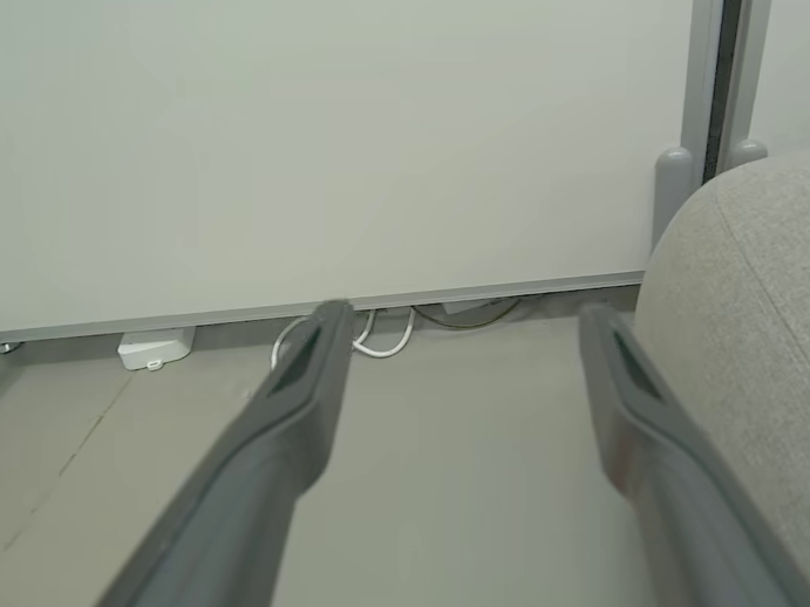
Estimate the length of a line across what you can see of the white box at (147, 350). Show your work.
Actual span ≈ 10.0 cm
Opposite edges: (117, 353), (191, 346)
Apparent span = √((191 − 117)² + (353 − 346)²) = 74 px
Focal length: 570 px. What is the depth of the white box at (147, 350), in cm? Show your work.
Depth = focal length × actual span / apparent span = 570 × 10.0 / 74 = 77.0 cm
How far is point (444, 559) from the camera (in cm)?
53.5
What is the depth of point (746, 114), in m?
0.61
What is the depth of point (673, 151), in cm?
63.0
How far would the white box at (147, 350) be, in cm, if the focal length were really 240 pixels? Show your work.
Depth = focal length × actual span / apparent span = 240 × 10.0 / 74 = 32.4 cm
